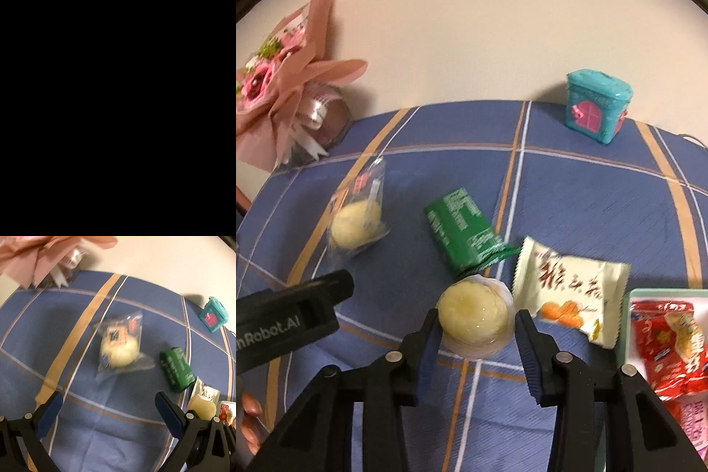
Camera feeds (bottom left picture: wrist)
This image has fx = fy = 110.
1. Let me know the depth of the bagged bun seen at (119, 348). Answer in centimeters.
Around 14.9 cm.
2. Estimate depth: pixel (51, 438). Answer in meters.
0.121 m from the camera.
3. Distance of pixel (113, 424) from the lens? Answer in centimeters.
14.7 cm.
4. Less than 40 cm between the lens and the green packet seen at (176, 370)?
Yes.
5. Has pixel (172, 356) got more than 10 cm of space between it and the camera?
Yes.
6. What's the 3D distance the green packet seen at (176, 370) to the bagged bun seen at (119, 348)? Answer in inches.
I get 4.1 in.
